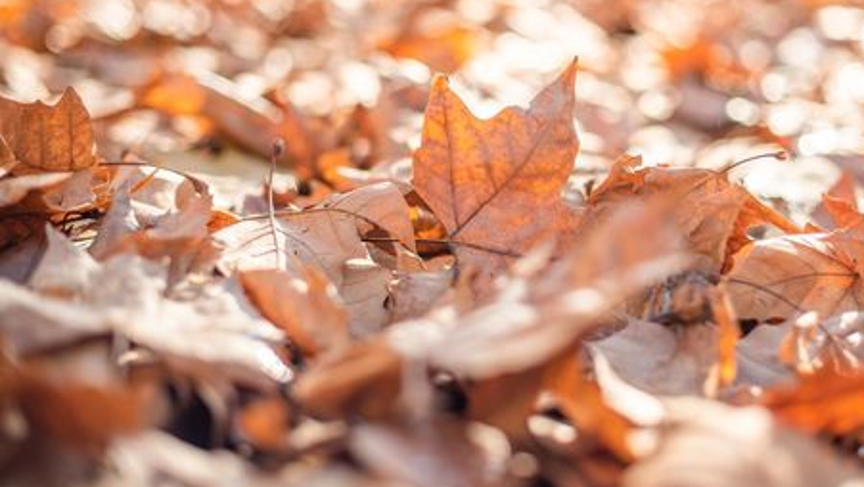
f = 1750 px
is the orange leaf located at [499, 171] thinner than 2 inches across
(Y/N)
N
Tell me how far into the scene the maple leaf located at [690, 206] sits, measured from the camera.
33.8 inches
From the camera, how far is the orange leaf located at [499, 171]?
34.0 inches
